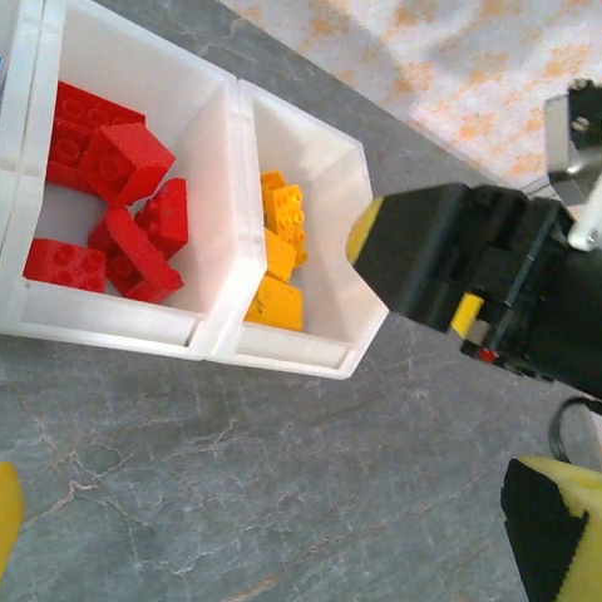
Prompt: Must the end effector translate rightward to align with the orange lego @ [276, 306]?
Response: yes

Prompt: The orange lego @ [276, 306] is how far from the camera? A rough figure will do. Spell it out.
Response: thirteen inches

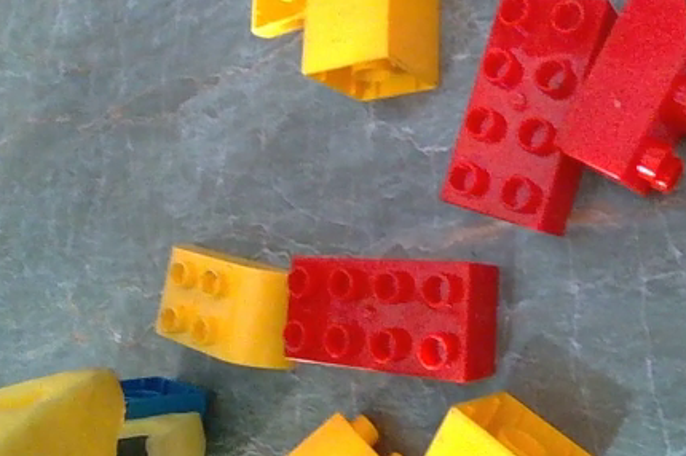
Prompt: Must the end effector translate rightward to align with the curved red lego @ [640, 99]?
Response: yes

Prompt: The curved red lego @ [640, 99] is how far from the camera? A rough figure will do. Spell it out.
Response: six inches

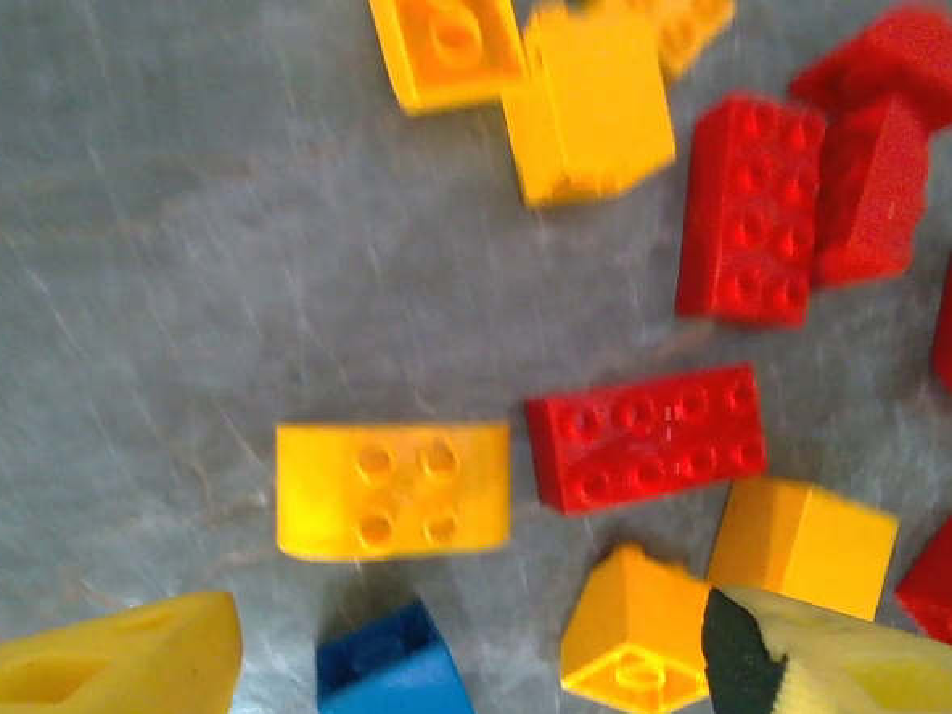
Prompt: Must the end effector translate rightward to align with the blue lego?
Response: no

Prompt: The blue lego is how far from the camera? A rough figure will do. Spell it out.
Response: six inches

